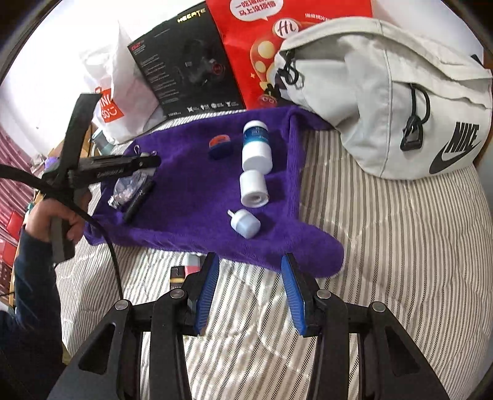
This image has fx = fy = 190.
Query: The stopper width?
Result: 3.0 centimetres
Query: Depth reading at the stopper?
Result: 18.0 centimetres
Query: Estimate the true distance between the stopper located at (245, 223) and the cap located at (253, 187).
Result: 3.8 centimetres
